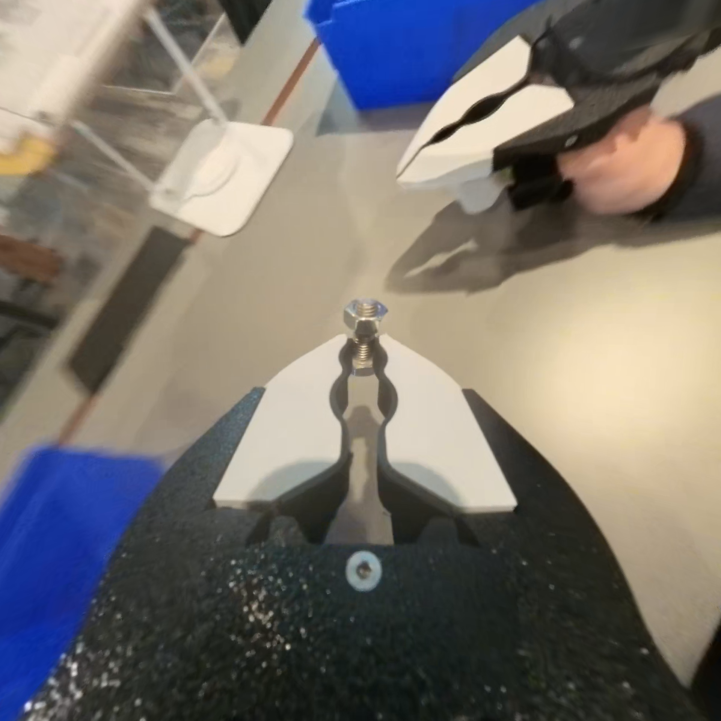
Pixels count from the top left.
How far is the surface at (391, 253) from where the picture was taken in centimetres?
30.2 centimeters
How much farther from the viewer is the surface at (662, 581) than the surface at (454, 394) in centimetres?
8.4 centimeters
Compute the depth of the surface at (426, 408) in camera coordinates. Answer in centimetres.
8.9 centimeters
Length of the straight line joining the surface at (453, 417) and the surface at (281, 134) in centimetres?
47.2 centimeters
If I'm looking through this camera, how far away is the surface at (281, 134) in centimetres?
40.6 centimeters
